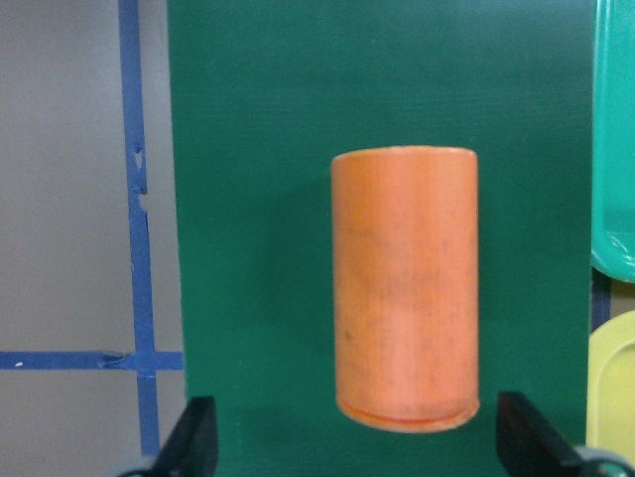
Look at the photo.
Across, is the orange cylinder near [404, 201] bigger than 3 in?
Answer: No.
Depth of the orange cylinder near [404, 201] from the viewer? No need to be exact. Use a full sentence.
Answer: The range from the camera to the orange cylinder near [404, 201] is 13 cm.
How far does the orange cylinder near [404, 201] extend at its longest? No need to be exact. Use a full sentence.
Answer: The longest side of the orange cylinder near [404, 201] is approximately 8 cm.
